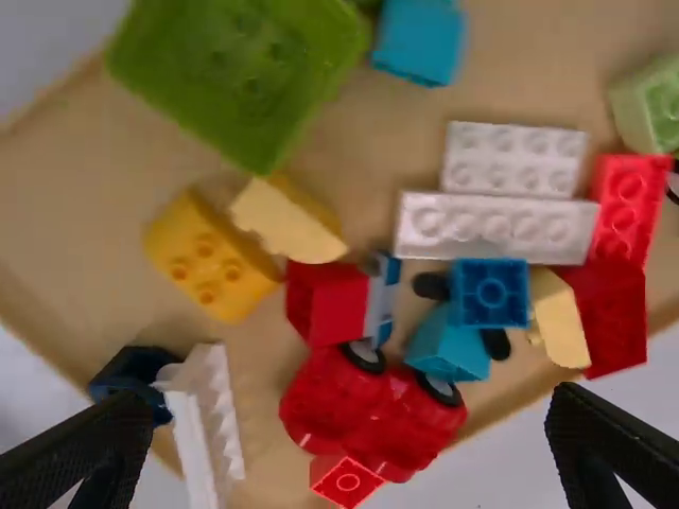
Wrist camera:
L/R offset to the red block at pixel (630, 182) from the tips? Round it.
right: 13 cm
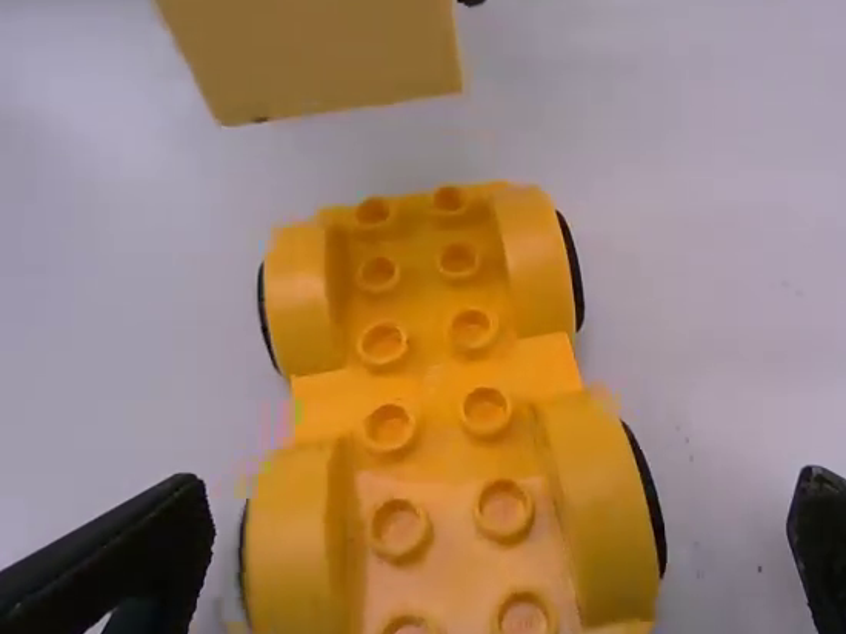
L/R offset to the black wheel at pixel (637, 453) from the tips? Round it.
right: 2 cm
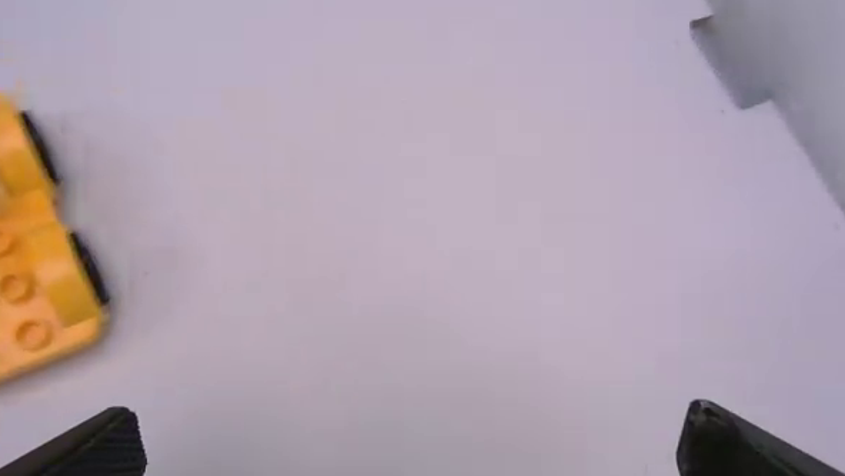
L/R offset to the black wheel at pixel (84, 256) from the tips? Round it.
left: 11 cm
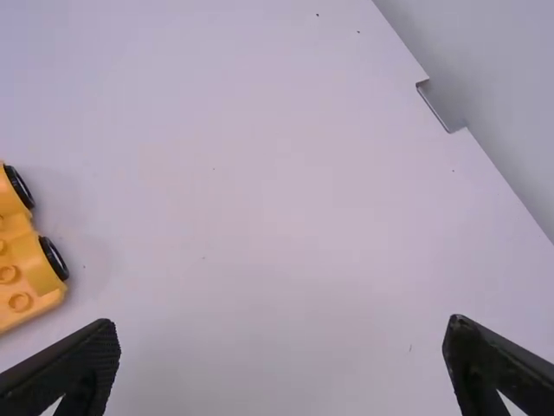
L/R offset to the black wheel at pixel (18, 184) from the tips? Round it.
left: 15 cm
